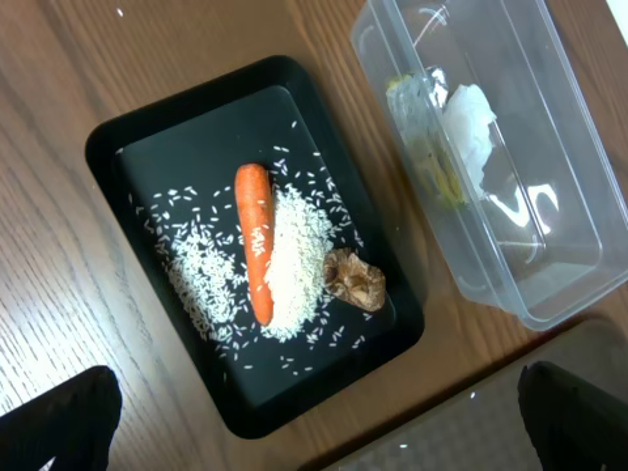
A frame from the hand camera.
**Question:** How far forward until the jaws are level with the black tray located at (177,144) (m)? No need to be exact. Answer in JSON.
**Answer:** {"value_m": 0.29}

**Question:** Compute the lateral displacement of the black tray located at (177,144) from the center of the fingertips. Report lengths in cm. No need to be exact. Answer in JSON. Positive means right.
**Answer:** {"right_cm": -12}

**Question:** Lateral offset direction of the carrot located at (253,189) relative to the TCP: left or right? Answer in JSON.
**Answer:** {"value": "left"}

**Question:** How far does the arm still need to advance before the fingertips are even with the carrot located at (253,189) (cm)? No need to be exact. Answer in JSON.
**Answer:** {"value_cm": 26}

